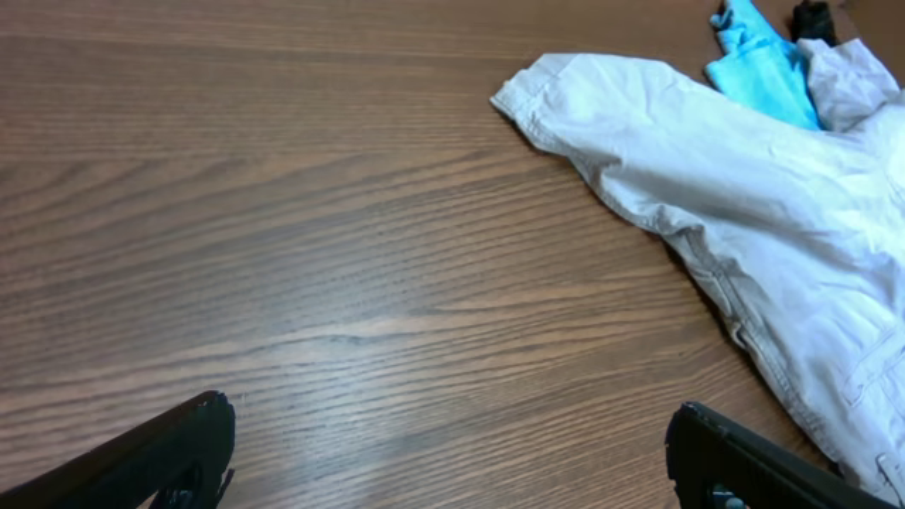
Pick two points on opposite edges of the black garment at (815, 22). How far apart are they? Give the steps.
Actual size ≈ 5.3 cm
Edges: (794, 20), (833, 24)
Size in the image = √((833 − 794)² + (24 − 20)²) = 39 px
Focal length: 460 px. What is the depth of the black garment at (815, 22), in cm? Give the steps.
Distance from the camera = focal length × actual size ÷ size in the image = 460 × 5.3 ÷ 39 = 62.5 cm
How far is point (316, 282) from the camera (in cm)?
28.5
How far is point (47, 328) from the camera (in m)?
0.228
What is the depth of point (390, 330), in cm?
29.1
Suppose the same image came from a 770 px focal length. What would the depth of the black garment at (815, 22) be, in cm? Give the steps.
Distance from the camera = focal length × actual size ÷ size in the image = 770 × 5.3 ÷ 39 = 104.6 cm
